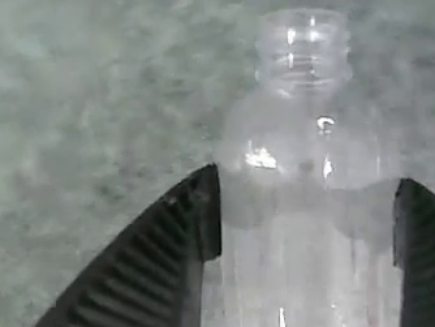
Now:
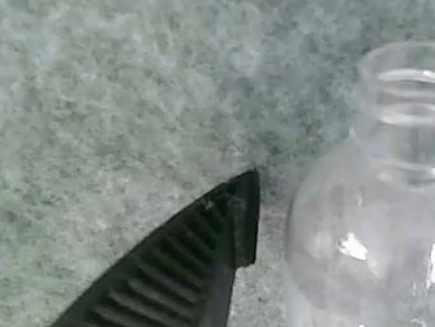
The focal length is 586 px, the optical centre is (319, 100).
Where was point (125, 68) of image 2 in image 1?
[229, 49]
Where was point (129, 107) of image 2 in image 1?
[228, 83]
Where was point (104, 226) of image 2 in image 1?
hidden
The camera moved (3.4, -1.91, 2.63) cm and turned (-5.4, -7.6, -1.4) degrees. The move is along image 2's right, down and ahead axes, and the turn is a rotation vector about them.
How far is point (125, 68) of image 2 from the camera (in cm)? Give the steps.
Match in image 1: (229, 49)
Lens distortion: small
With the camera's turn undone = (229, 49) rotated by (5.4, 7.6, 1.4) degrees = (309, -8)
Shift in x = 309 − 125 = 184 px
Pixels from centre = 309 − 319 = -10 px
Depth = (focal length × move right − pixels from centre × move ahead) / shift = (586 × 3.4 − (-10) × 2.63) / 184 = (1992.4 − (-26.3)) / 184 = 2018.7 / 184 = 11.0 cm
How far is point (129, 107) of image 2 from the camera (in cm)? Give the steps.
Match in image 1: (228, 83)
Lens distortion: small
With the camera's turn undone = (228, 83) rotated by (5.4, 7.6, 1.4) degrees = (307, 27)
Shift in x = 307 − 129 = 178 px
Pixels from centre = 307 − 319 = -12 px
Depth = (focal length × move right − pixels from centre × move ahead) / shift = (586 × 3.4 − (-12) × 2.63) / 178 = (1992.4 − (-31.56)) / 178 = 2023.96 / 178 = 11.4 cm
